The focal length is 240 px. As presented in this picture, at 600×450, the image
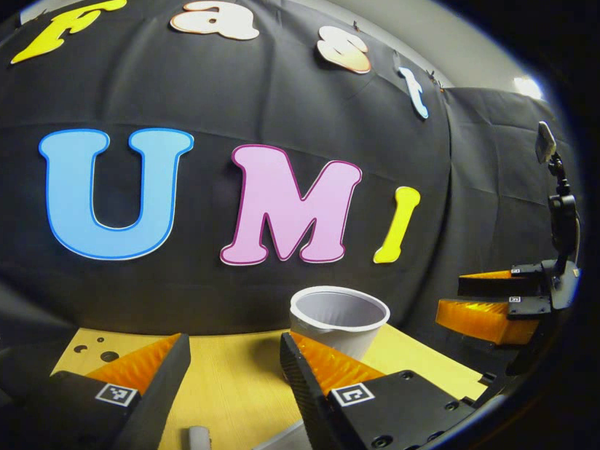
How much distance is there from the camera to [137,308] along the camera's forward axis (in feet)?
1.305

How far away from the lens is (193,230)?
410 mm

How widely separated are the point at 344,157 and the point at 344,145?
31 millimetres

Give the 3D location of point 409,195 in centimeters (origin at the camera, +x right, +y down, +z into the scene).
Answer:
(34.1, -10.0, 65.5)

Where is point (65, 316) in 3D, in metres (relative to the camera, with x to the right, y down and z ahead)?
(-0.546, 0.262, 0.304)

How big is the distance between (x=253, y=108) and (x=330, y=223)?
1.082ft

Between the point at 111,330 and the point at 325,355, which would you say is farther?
the point at 111,330

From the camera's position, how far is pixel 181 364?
96 mm

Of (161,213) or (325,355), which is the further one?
(161,213)

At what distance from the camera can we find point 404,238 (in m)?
0.691

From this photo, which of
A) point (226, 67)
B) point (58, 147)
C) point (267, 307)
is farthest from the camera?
point (267, 307)

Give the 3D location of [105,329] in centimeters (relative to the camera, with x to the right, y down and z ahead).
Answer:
(-45.7, 30.3, 36.9)

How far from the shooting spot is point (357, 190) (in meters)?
0.566

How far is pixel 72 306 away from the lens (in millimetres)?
314

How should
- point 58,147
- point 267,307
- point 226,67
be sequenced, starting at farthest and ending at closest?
point 267,307 > point 226,67 > point 58,147

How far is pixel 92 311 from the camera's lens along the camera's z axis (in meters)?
0.345

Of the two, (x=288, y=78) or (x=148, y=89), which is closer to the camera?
(x=148, y=89)

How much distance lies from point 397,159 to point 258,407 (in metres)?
0.747

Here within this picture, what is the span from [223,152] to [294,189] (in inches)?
6.63

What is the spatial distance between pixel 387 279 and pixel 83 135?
887 mm

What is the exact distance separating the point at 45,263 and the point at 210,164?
17.73 inches

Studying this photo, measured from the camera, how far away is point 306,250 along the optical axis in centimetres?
53.2

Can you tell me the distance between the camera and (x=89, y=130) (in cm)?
25.6
